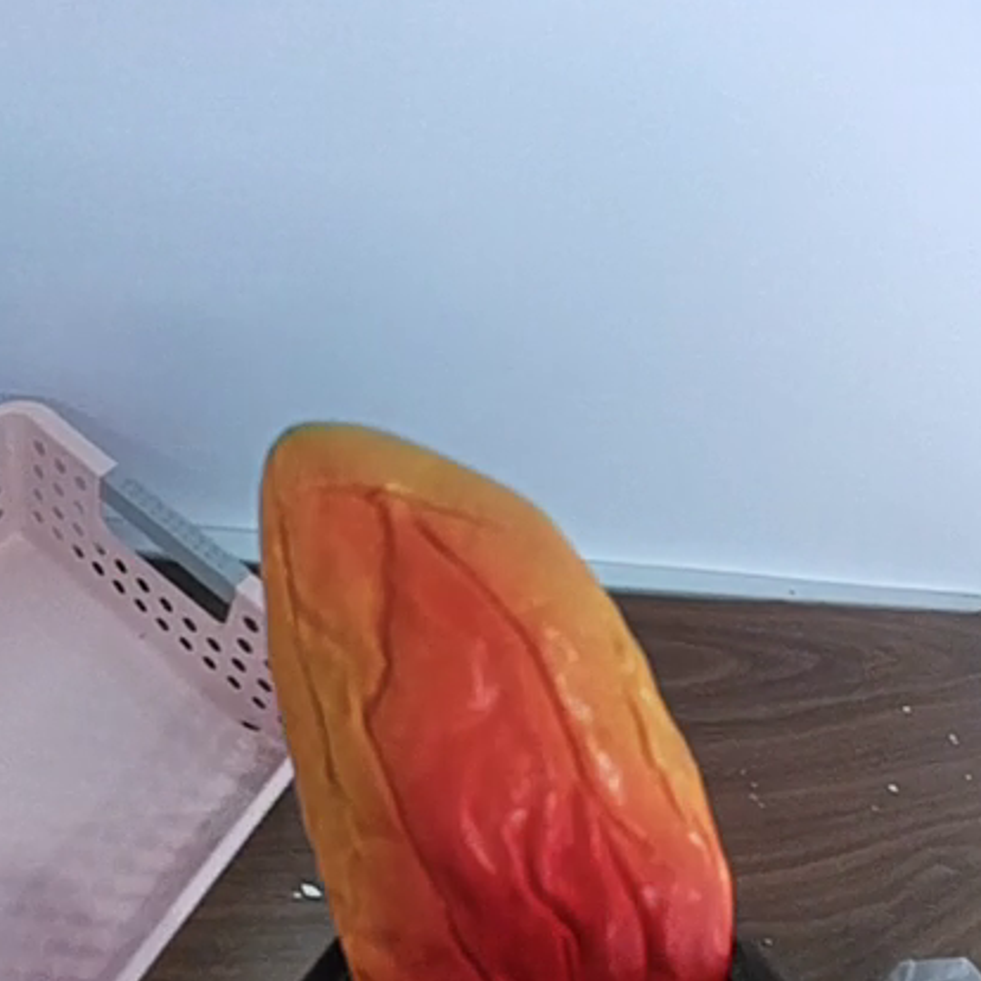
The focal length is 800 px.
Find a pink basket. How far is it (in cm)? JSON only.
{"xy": [22, 747], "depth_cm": 29.5}
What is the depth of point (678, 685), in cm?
49.3
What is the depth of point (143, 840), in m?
0.299
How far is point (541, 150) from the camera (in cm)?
29.5
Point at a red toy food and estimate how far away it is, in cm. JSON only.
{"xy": [501, 790], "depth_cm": 7.6}
